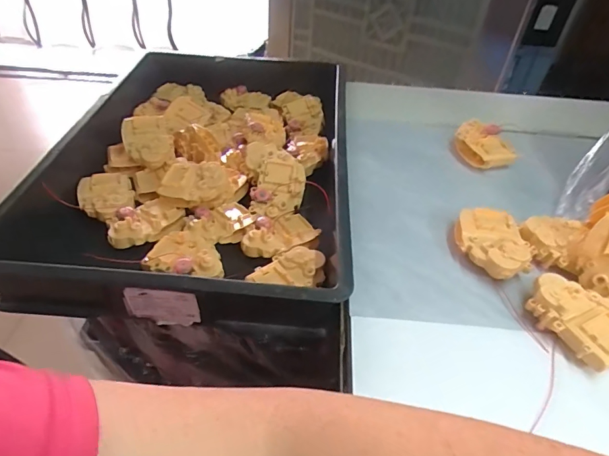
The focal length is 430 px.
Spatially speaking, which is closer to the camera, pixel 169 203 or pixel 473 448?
pixel 473 448

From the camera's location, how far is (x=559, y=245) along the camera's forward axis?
1.580 feet

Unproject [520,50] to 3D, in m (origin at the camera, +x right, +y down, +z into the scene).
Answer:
(0.915, -0.755, 1.854)

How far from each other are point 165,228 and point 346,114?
0.333m

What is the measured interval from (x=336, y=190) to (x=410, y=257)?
123 millimetres

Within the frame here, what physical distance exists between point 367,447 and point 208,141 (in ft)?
1.915

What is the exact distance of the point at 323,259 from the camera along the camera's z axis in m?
0.534

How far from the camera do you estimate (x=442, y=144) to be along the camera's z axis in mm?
682

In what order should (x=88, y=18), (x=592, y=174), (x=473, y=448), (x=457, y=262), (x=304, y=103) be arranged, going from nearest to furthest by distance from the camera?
(x=473, y=448) < (x=457, y=262) < (x=592, y=174) < (x=304, y=103) < (x=88, y=18)

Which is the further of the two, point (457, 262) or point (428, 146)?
point (428, 146)

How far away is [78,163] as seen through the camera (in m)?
0.665

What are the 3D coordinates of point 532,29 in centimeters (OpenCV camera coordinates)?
(91.7, -79.8, 175.7)

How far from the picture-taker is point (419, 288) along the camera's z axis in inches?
18.52

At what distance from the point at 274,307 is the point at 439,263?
0.201 metres

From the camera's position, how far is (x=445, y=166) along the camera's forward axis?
25.20 inches

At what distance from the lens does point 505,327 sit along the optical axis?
0.439 m

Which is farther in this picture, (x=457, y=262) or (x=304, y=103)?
(x=304, y=103)

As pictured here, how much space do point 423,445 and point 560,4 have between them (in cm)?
206.7

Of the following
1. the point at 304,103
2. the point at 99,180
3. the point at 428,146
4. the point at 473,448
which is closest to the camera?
the point at 473,448

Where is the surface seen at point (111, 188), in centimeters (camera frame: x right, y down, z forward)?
(-27.4, -5.6, 60.4)

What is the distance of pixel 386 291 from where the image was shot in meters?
0.460

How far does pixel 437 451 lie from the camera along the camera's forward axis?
5.70 inches

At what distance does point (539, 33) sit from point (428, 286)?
176.8cm
